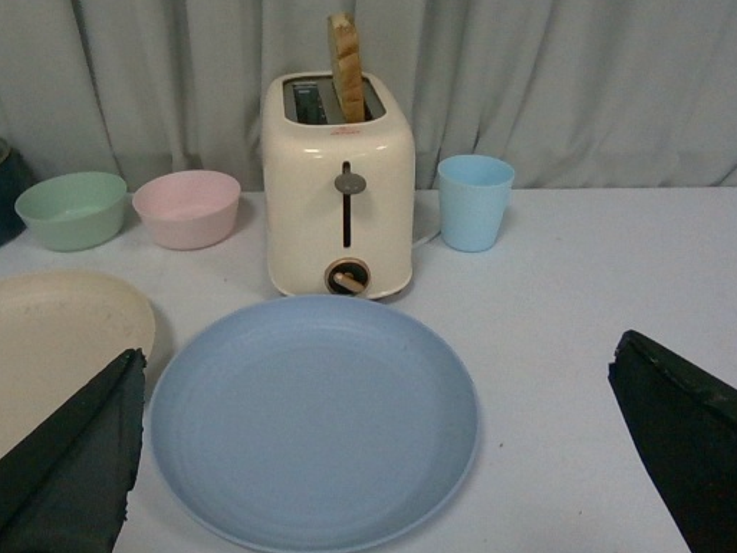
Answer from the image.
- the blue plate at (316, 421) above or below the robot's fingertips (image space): below
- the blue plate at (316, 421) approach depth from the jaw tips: 206 millimetres
